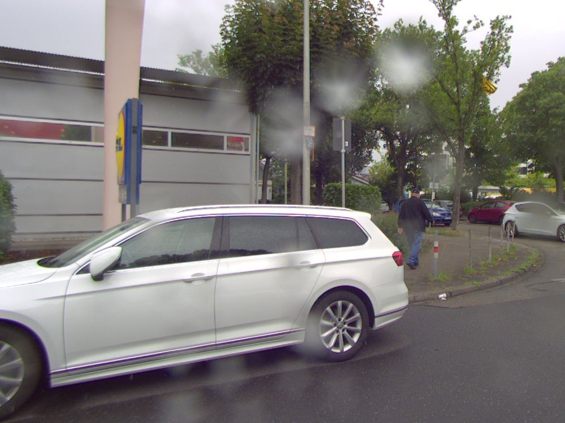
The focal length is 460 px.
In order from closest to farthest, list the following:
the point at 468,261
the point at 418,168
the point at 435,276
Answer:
the point at 435,276 < the point at 468,261 < the point at 418,168

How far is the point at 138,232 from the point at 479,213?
27.7 m

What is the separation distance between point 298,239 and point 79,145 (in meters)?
12.1

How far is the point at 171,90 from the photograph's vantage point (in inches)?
608

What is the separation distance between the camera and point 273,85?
994 cm

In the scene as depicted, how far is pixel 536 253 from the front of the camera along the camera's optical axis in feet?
38.8

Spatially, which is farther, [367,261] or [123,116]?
[123,116]

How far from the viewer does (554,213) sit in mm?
16081

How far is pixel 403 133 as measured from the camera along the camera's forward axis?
36.6 metres

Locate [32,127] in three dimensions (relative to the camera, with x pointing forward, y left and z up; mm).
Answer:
(14071, 7109, 2333)

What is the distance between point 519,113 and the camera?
867 inches

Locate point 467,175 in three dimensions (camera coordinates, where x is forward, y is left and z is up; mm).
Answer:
(36956, -15320, 2878)

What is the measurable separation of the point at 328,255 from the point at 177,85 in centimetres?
1249

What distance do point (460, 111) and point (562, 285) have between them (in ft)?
38.8

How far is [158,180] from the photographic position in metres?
15.4

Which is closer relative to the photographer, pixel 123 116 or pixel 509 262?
pixel 123 116

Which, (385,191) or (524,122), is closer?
(524,122)

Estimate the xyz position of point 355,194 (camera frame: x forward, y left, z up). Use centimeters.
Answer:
(1768, -285, 62)

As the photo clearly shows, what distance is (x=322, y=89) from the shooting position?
9844mm

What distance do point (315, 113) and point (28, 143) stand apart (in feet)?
28.9

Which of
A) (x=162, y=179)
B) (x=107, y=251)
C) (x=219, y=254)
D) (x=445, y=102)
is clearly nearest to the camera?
(x=107, y=251)

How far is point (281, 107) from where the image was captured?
33.5ft

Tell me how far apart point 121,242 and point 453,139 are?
17.3m
